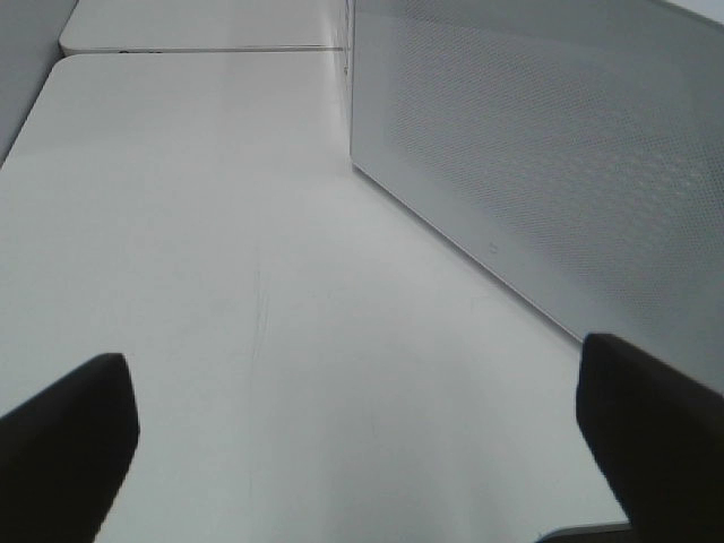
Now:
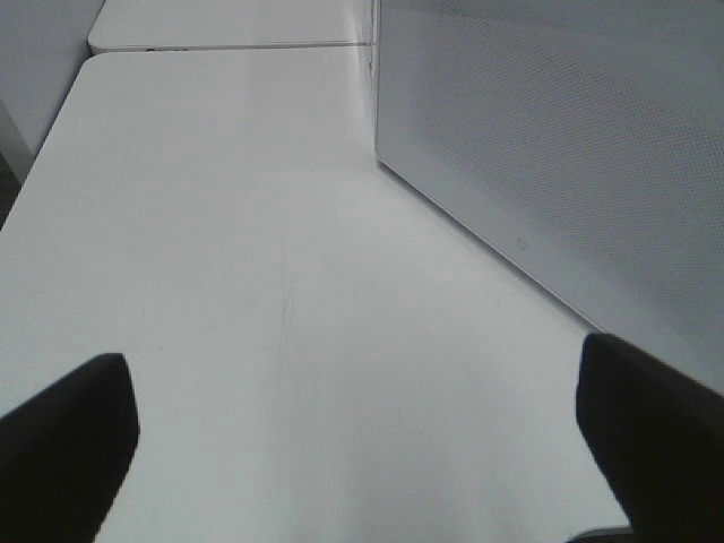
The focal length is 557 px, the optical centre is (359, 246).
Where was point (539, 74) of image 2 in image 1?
[509, 81]
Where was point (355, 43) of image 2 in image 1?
[331, 48]
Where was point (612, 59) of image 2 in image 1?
[579, 68]
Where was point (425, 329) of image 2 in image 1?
[399, 333]
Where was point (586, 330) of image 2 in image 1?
[555, 332]
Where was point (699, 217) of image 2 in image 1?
[662, 222]
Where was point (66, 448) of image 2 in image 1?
on the gripper
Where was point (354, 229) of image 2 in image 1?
[329, 233]
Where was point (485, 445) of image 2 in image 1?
[458, 447]
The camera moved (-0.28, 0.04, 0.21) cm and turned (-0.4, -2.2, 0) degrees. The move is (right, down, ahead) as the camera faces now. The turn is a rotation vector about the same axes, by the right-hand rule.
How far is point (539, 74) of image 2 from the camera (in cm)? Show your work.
In image 1: (509, 81)
Lens distortion: small
Without the rotation = (509, 81) rotated by (0.4, 2.2, 0) degrees = (533, 75)
Parallax in x = 533 - 539 = -6 px, too small to triangulate
Depth ~ 34.9 cm
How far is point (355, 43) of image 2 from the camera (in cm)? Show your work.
In image 1: (331, 48)
Lens distortion: small
Without the rotation = (331, 48) rotated by (0.4, 2.2, 0) degrees = (352, 44)
Parallax in x = 352 - 355 = -3 px, too small to triangulate
Depth ~ 70.9 cm
